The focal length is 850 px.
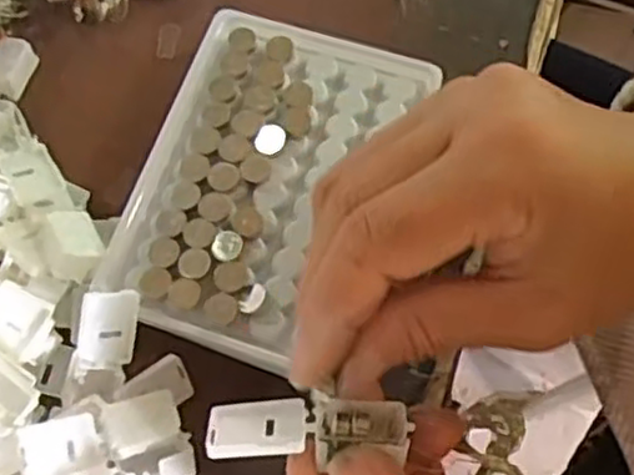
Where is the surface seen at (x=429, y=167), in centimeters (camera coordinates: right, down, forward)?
(2.8, -1.7, 20.9)

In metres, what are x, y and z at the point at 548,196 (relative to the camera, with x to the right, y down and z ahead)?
(0.055, -0.010, 0.202)

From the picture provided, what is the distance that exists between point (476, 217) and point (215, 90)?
0.509 ft

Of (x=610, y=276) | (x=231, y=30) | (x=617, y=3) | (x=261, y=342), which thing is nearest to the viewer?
(x=610, y=276)

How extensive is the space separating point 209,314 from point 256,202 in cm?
4.6

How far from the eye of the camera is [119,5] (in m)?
0.378

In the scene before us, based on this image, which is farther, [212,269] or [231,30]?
[231,30]

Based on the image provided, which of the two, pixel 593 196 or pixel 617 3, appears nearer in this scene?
pixel 593 196

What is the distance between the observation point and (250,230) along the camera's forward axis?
30.5cm

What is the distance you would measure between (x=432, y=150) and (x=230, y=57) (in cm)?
14.4

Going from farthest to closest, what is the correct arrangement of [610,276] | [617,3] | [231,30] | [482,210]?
[617,3], [231,30], [610,276], [482,210]

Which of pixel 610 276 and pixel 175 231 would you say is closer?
pixel 610 276

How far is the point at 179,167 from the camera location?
31.8cm

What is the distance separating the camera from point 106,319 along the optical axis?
292mm

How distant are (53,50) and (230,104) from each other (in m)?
0.104

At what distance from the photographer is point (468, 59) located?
14.68 inches

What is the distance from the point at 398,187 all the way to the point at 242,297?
10.4 centimetres

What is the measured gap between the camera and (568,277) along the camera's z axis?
0.707 feet

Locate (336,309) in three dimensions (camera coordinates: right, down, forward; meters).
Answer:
(0.005, 0.018, 0.211)

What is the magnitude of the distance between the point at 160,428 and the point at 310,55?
0.508 ft

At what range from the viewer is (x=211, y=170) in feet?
1.025

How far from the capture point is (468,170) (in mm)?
200

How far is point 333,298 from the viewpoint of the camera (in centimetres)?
21.0
